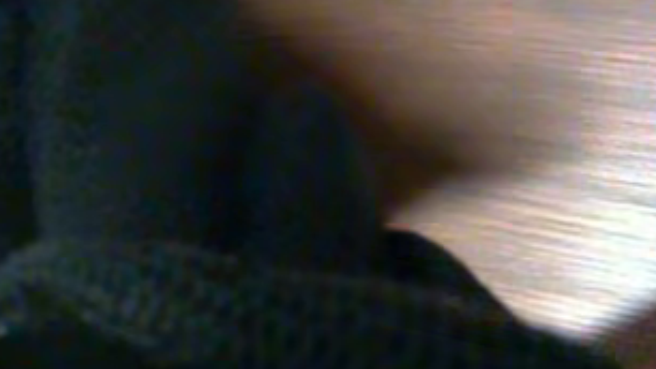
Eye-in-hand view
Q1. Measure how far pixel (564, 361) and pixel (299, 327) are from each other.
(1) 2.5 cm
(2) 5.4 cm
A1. 1

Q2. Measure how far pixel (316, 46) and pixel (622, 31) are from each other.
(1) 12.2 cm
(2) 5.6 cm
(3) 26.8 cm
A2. 2

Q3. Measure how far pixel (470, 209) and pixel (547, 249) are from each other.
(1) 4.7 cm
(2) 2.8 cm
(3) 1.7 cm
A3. 3

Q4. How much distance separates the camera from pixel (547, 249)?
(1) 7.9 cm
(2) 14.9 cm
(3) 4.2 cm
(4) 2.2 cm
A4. 2

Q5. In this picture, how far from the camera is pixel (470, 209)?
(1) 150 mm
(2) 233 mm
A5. 1

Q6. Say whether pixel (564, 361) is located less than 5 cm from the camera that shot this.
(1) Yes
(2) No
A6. 2

